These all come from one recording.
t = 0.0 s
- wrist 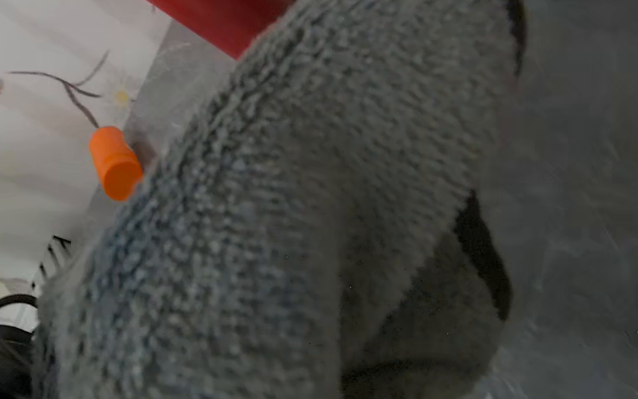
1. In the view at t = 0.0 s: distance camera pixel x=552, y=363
around 24.5 cm
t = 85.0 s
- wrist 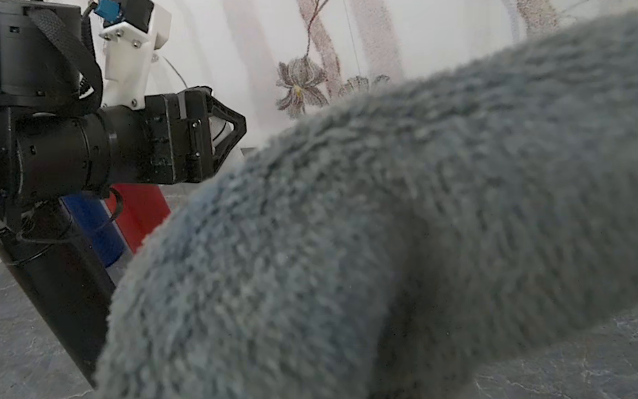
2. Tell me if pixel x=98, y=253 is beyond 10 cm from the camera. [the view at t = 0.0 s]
no
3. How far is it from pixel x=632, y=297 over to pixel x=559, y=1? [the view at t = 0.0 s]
around 15.0 cm
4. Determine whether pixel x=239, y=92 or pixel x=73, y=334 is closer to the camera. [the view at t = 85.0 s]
pixel x=73, y=334
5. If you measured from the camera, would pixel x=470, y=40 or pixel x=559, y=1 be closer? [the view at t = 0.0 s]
pixel x=470, y=40
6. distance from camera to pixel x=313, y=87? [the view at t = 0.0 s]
around 6.1 cm
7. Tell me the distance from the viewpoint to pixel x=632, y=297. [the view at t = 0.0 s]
around 23.6 cm
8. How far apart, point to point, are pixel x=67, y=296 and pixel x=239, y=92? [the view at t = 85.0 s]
around 47.1 cm
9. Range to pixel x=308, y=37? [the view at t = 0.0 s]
around 6.2 cm
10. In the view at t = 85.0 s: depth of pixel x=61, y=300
around 35.5 cm
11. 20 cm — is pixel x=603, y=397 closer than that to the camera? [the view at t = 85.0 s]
no
